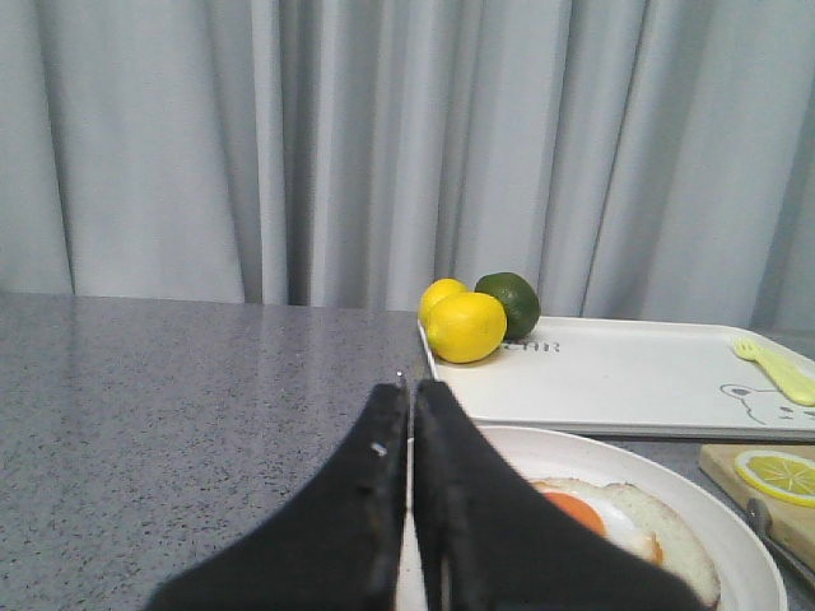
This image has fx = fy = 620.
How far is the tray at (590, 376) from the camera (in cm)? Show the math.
True span ≈ 31.3 cm
Edge pixels: (431, 369), (772, 384)
Apparent span = √((772 - 431)² + (384 - 369)²) = 341 px
Depth = focal length × true span / apparent span = 620 × 31.3 / 341 = 56.9 cm
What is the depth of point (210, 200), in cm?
71.3
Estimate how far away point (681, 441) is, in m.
0.461
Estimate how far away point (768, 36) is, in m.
0.725
